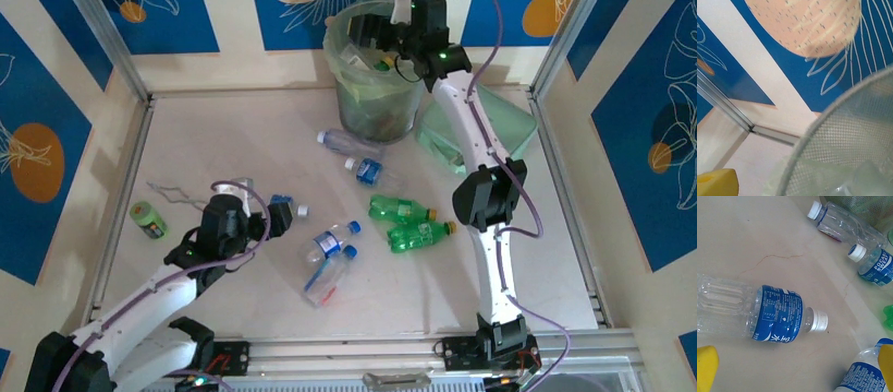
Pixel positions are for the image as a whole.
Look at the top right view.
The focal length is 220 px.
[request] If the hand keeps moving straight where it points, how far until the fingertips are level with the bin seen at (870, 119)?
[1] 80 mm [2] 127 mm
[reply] [2] 127 mm
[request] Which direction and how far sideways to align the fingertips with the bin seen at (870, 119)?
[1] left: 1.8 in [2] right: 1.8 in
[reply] [2] right: 1.8 in
